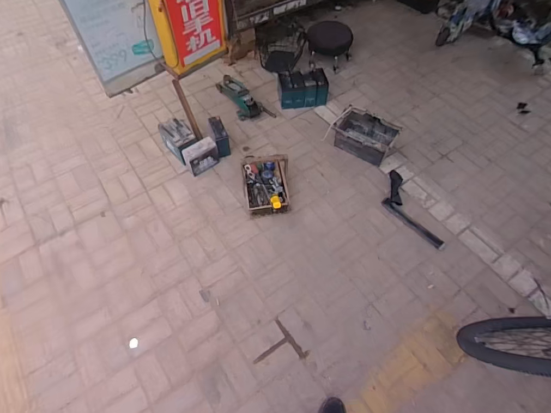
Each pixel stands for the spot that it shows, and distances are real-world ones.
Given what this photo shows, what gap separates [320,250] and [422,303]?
19.38 inches

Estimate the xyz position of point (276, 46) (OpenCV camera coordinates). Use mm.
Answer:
(3, -1088, 2260)

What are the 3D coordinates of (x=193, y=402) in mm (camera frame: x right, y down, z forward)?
(-318, 764, 1292)

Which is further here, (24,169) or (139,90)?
(139,90)

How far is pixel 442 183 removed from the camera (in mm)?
1693

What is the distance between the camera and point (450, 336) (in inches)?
55.31

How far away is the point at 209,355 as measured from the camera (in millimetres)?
1376

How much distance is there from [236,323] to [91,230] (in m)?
0.861

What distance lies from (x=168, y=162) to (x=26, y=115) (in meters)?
1.007

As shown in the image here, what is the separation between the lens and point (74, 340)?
4.510 ft

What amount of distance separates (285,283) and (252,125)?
965 mm

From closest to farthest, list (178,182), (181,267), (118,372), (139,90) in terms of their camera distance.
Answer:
(118,372), (181,267), (178,182), (139,90)

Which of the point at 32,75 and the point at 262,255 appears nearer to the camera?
the point at 262,255

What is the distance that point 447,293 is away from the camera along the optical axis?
1489mm

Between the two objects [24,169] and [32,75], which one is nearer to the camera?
[24,169]

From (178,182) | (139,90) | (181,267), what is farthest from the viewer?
(139,90)

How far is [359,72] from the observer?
7.156 feet

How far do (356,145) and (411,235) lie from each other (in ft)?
1.772

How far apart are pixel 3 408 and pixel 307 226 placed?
1420 mm

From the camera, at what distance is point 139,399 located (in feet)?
4.250

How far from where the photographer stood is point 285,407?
129.0 cm

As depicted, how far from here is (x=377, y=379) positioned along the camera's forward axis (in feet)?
4.366

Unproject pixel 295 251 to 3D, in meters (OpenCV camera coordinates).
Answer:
(0.093, 0.216, 1.583)
